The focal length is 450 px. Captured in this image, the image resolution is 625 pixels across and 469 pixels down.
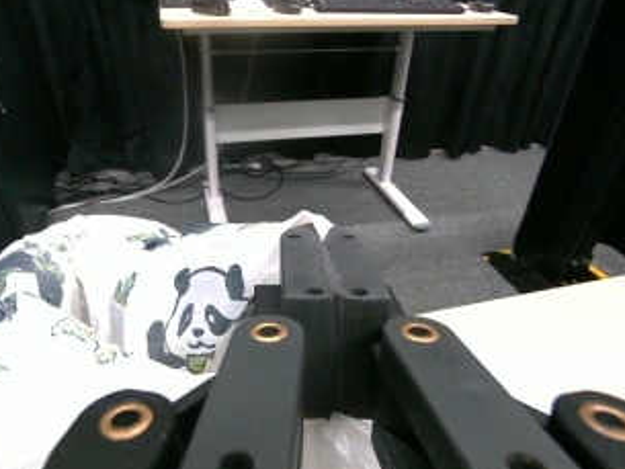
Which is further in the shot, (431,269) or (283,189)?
(283,189)

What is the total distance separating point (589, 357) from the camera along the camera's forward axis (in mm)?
402

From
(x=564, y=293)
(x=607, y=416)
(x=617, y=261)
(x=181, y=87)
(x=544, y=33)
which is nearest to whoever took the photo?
(x=607, y=416)

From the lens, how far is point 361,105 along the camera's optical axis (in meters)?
1.751

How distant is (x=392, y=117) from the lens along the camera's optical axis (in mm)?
1767

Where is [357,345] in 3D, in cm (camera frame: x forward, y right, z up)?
(8.3, 0.8, -2.0)

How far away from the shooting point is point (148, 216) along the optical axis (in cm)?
165.1

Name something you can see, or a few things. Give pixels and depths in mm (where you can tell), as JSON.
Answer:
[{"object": "distant white desk", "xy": [328, 19], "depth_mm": 1170}, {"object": "panda-print bag", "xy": [95, 320]}]

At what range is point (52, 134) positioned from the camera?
1651 mm

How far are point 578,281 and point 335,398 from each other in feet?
5.124

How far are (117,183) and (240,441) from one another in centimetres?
197.4

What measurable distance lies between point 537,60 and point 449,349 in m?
2.402

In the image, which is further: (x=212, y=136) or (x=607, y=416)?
(x=212, y=136)

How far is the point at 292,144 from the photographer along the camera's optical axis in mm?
2045

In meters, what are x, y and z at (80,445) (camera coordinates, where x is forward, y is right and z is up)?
(0.049, -0.027, -0.024)

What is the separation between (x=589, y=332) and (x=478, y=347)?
11.1 cm

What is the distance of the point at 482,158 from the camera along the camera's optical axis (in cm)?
225.2

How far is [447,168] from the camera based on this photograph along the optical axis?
214.4 cm
